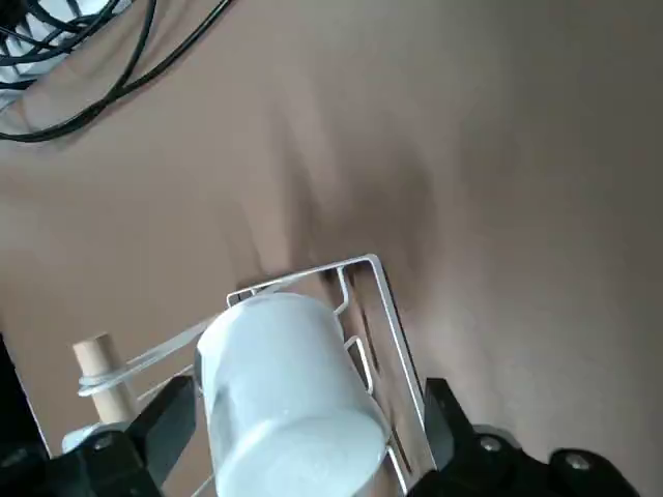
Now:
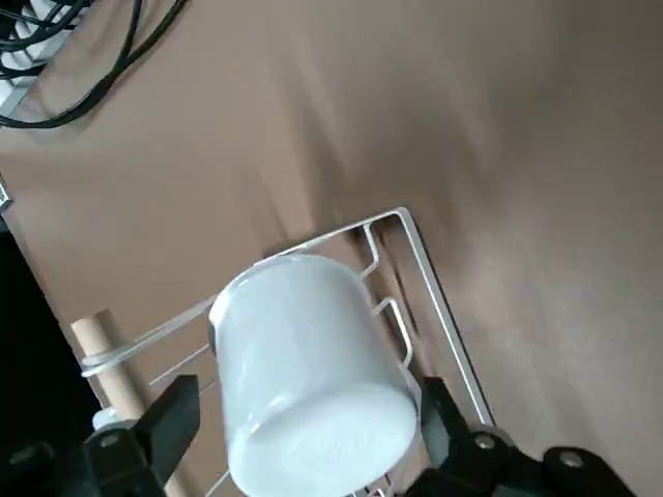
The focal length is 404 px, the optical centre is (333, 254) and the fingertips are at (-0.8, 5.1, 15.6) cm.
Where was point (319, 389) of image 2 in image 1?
[305, 414]
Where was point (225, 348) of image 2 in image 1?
[213, 377]
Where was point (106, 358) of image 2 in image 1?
[103, 380]
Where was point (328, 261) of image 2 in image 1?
[306, 300]
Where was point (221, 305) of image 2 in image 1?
[212, 337]
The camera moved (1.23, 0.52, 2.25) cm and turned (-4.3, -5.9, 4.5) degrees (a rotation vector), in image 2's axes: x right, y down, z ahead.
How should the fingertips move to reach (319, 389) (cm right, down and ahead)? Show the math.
Match in image 1: (305, 414)
Lens distortion: small
Without the rotation = (305, 414) rotated by (4.3, 5.9, -4.5) degrees = (358, 380)
Shift in x = 358 - 319 = 39 px
Pixels from centre = 358 - 333 = 25 px
Depth = (focal length · move right - pixels from centre · move ahead) / shift = (404 · 1.23 - 25 · 2.25) / 39 = (496.92 - 56.25) / 39 = 440.67 / 39 = 11.3 cm
Right of the camera = (x - centre x) · depth / focal length = (319 - 333) · 11.3 / 404 = -0.4 cm
Down from the camera = (y - centre y) · depth / focal length = (389 - 254) · 11.3 / 404 = 3.8 cm
From the fingertips = (right, down, depth) - fingertips = (-0.4, 3.8, 11.3) - (-0.8, 5.1, 15.6) = (0.4, -1.3, -4.3) cm
If I closed now, would that point be between the fingertips? maybe
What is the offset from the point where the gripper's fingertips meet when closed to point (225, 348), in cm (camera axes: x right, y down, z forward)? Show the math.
Match in image 1: (213, 377)
Lens distortion: small
Without the rotation = (213, 377) rotated by (4.3, 5.9, -4.5) degrees = (267, 349)
Shift in x = 267 - 225 = 42 px
Pixels from centre = 267 - 333 = -66 px
Depth = (focal length · move right - pixels from centre · move ahead) / shift = (404 · 1.23 - (-66) · 2.25) / 42 = (496.92 - (-148.5)) / 42 = 645.42 / 42 = 15.4 cm
Right of the camera = (x - centre x) · depth / focal length = (225 - 333) · 15.4 / 404 = -4.1 cm
Down from the camera = (y - centre y) · depth / focal length = (348 - 254) · 15.4 / 404 = 3.6 cm
From the fingertips = (right, down, depth) - fingertips = (-4.1, 3.6, 15.4) - (-0.8, 5.1, 15.6) = (-3.3, -1.5, -0.2) cm
If I closed now, would that point be between the fingertips? maybe
